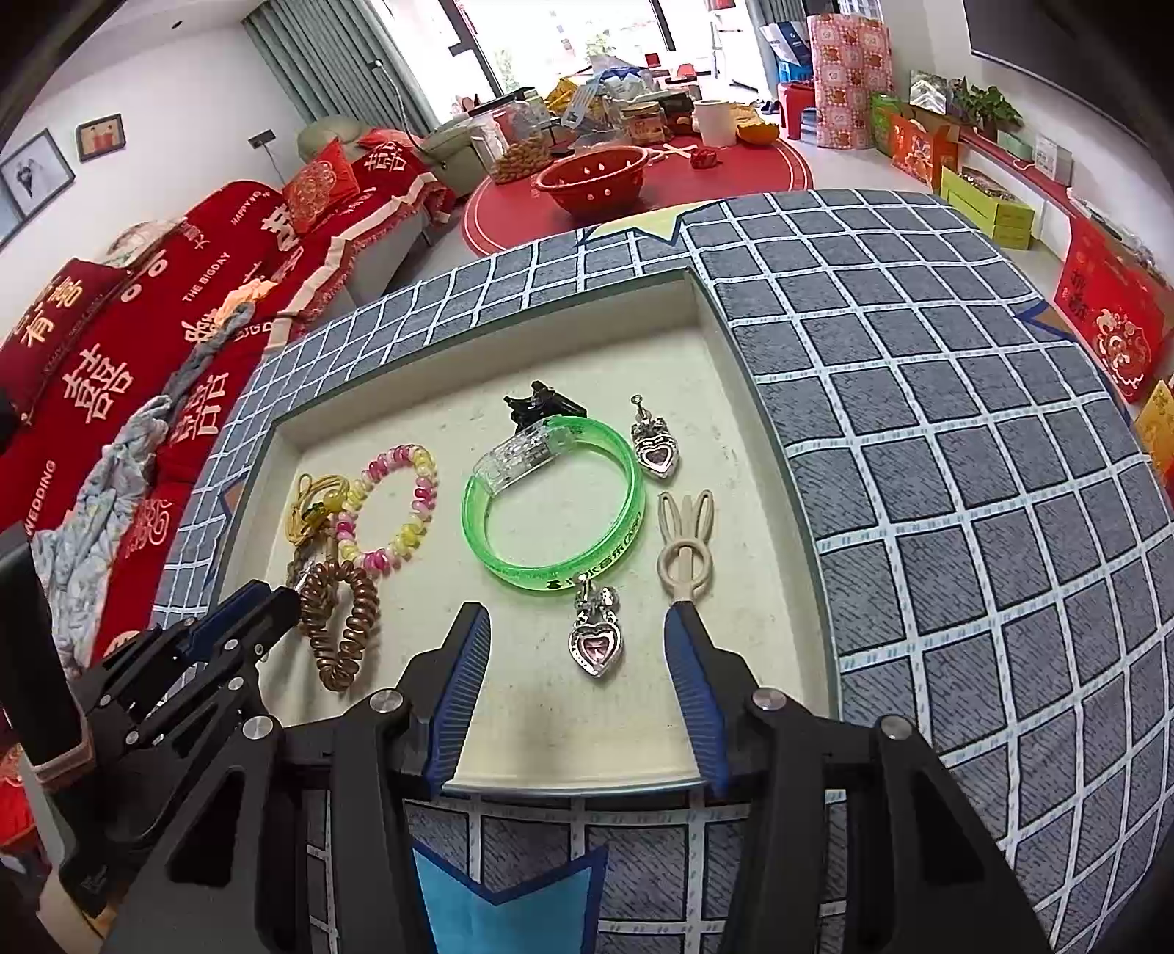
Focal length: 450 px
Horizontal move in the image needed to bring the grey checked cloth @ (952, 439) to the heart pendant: left.
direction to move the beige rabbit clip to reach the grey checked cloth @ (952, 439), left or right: right
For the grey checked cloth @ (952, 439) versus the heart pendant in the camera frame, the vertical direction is up.
